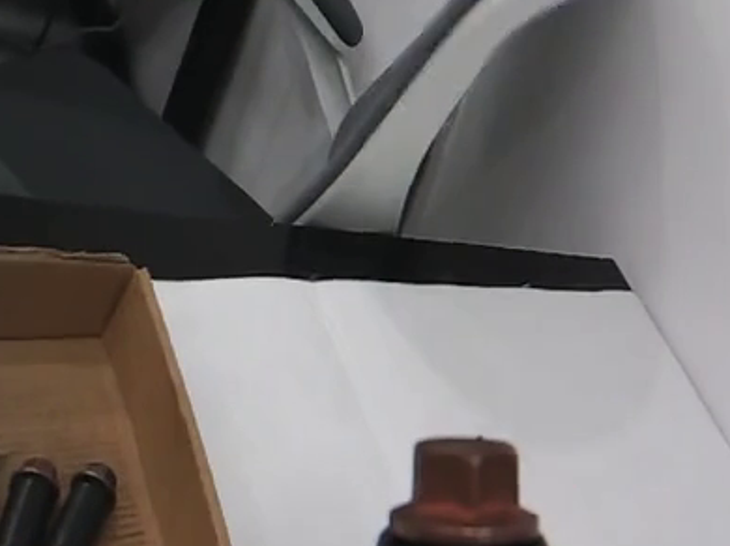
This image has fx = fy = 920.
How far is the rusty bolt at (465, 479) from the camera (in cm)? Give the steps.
True size ≈ 1.2 cm
Endpoints: (465, 438), (465, 545)
Apparent size = 545 - 438 = 107 px
Distance = focal length · true size / apparent size = 920 · 1.2 / 107 = 10.3 cm
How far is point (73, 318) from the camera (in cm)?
39.1
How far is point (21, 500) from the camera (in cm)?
32.5
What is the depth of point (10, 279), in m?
0.37
